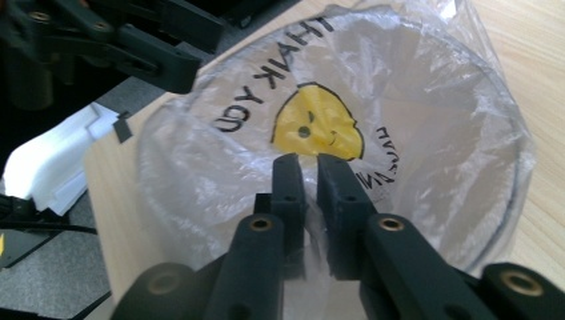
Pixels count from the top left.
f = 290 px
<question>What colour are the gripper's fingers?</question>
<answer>Black</answer>
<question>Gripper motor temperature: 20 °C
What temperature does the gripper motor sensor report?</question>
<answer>The gripper motor sensor reports 20 °C.</answer>
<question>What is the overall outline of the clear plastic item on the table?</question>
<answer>It has a roughly round outline.</answer>
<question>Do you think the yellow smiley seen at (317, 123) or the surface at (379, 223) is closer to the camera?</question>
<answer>the surface at (379, 223)</answer>
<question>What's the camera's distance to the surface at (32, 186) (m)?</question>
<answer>1.329 meters</answer>
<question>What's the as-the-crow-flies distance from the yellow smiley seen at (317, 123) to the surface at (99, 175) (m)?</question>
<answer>0.345 meters</answer>
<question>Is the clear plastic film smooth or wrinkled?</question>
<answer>The plastic film is wrinkled.</answer>
